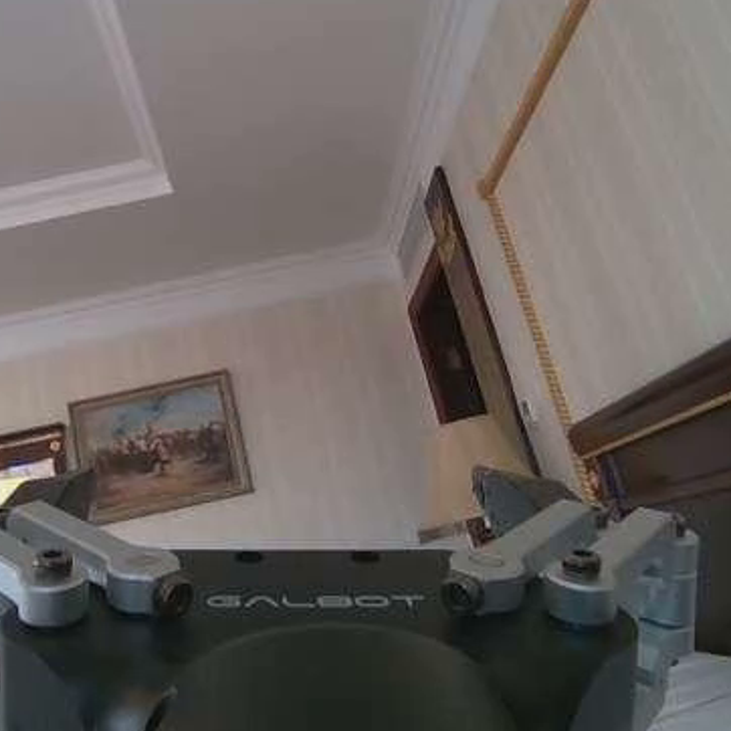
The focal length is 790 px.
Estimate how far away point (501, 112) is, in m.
2.209
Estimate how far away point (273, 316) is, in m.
3.955
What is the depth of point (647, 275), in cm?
159.6
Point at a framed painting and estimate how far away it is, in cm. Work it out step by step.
Pixel: (162, 447)
Edge pixels: (146, 388), (171, 507)
Size in the image = √((171 − 146)² + (507 − 388)²) = 122 px
True size ≈ 57.6 cm
Distance from the camera = focal length × true size ÷ size in the image = 790 × 57.6 ÷ 122 = 373.0 cm
